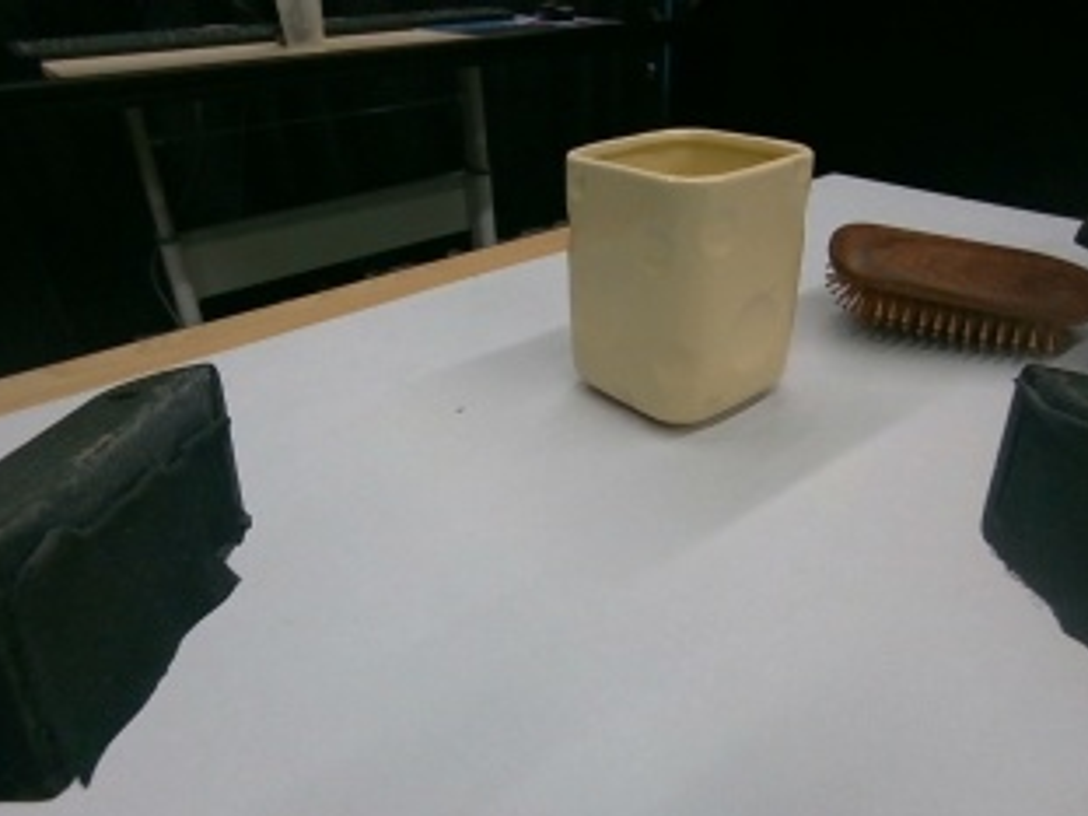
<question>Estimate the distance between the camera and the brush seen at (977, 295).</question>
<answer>37.9 centimetres.</answer>
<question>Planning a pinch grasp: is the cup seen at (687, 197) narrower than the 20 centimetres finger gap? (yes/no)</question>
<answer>Yes.</answer>
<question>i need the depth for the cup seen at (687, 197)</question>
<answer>27.8 centimetres.</answer>
